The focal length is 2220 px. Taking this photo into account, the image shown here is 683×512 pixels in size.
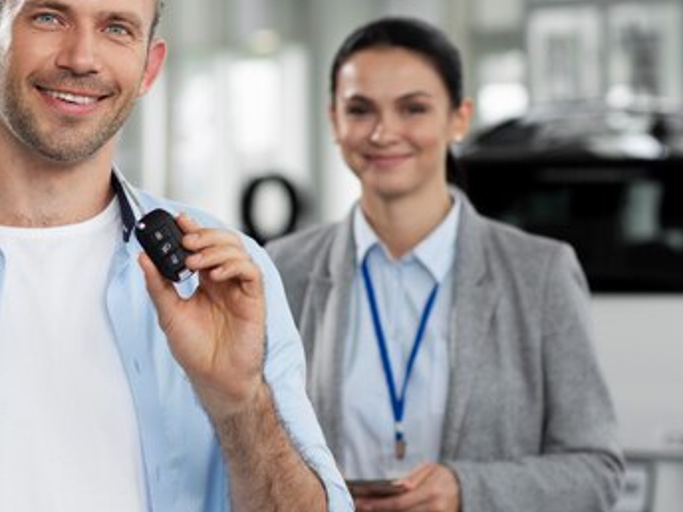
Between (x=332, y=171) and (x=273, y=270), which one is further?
(x=332, y=171)

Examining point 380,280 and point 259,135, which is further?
point 259,135

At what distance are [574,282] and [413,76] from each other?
1.34 feet

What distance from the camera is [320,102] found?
81.7ft

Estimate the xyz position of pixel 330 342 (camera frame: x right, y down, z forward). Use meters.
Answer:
(-0.02, 0.14, 3.50)

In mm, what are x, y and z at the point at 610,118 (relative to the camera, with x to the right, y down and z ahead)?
(707, -363, 5889)

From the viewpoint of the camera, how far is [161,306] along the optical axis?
2.20 metres

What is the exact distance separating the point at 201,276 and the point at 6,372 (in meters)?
0.24

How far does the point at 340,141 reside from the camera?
3.54 m

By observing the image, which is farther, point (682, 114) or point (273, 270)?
point (682, 114)

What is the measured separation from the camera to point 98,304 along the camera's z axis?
7.70ft

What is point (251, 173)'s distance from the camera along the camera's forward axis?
87.0ft

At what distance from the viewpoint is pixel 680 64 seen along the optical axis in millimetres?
18392

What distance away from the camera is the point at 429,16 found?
22918 millimetres

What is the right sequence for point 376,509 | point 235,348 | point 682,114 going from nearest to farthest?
point 235,348 → point 376,509 → point 682,114

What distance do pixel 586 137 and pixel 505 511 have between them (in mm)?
2524

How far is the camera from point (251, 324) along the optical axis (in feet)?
7.30

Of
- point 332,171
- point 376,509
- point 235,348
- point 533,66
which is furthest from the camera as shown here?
point 332,171

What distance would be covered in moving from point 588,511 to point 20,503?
4.32ft

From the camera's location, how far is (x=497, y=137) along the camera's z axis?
230 inches

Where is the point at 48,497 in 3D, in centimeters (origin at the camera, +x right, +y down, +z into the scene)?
(-30, 25, 227)

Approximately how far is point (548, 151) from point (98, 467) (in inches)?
133

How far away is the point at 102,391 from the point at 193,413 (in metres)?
0.10
